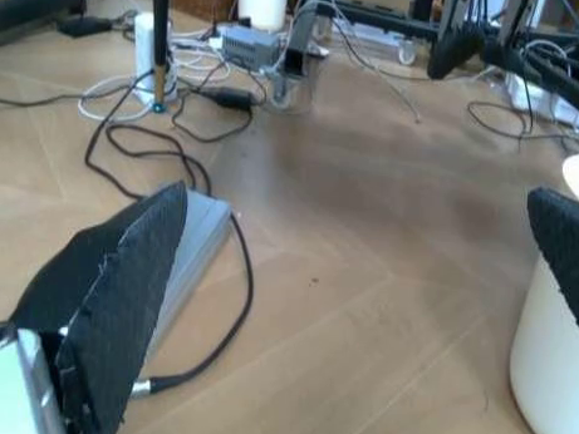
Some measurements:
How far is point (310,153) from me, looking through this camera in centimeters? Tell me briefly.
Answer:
Point (310,153) sits 103.8cm from the camera.
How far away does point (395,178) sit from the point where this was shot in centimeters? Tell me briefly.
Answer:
Point (395,178) sits 99.9cm from the camera.
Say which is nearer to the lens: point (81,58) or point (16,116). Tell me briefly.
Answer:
In the comparison between point (81,58) and point (16,116), the closer to the camera is point (16,116).
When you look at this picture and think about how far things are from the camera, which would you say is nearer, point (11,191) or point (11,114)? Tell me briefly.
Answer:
Of point (11,191) and point (11,114), the lower depth value goes to point (11,191).
